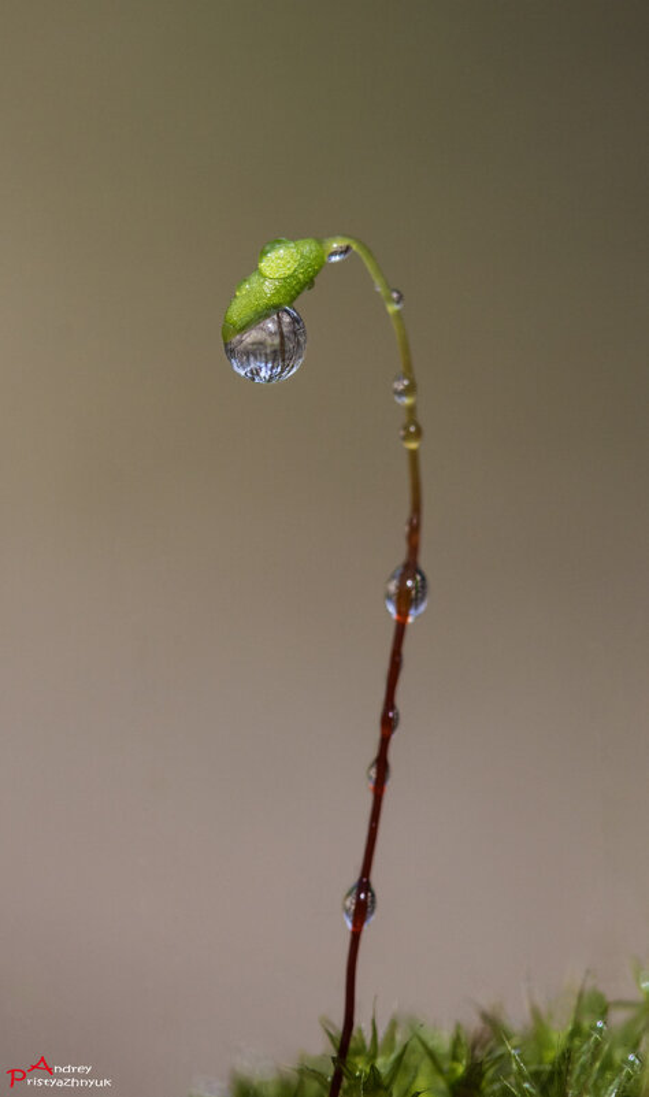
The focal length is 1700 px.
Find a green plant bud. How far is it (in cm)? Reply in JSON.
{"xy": [273, 282], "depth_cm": 3.9}
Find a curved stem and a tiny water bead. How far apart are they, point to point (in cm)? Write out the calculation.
Curved stem: pixel (399, 640), depth ≈ 3.9 cm
Tiny water bead: pixel (270, 348), depth ≈ 4.1 cm
Gap in the image plane ≈ 0.7 cm
Depth gap = 4.1 − 3.9 = 0.2 cm
Distance = √(gap in the image plane² + depth gap²) = √(0.7² + 0.2²) = 0.7 cm
